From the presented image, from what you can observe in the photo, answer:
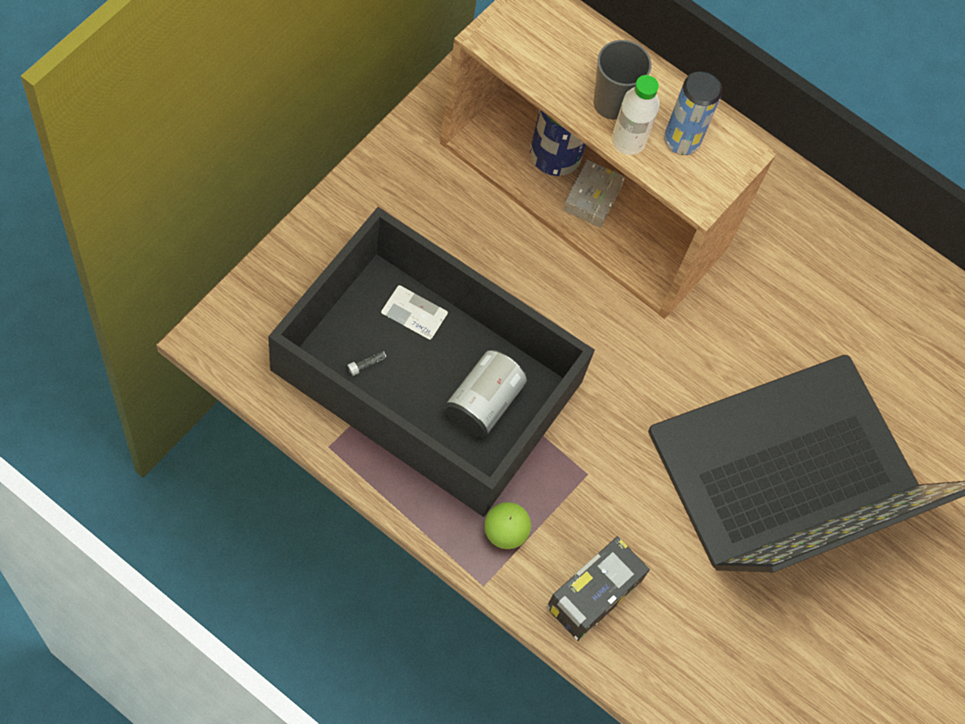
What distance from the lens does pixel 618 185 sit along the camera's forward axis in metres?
2.485

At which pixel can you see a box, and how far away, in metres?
[597, 588], 2.193 metres

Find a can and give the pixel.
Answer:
(692,113)

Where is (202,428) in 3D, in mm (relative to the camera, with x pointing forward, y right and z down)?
(3120, -544, 129)

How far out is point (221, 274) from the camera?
2.726 metres

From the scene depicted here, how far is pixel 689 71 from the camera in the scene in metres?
2.619

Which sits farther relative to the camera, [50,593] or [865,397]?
[865,397]

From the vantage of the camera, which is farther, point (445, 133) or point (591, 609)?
point (445, 133)

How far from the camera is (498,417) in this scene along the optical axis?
2.303m

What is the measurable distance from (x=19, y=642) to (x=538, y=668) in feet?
3.115

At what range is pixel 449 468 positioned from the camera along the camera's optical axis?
2.217 meters

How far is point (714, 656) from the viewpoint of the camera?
224.3 cm

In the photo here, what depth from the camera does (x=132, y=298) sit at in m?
2.475

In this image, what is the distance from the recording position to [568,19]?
2307 mm

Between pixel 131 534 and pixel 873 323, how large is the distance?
56.16 inches

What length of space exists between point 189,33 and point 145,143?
0.179 meters

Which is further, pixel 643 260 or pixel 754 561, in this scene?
pixel 643 260

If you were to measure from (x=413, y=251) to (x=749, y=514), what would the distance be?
0.619m

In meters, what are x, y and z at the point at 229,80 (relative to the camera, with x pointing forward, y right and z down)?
(2.269, -0.357, -0.397)
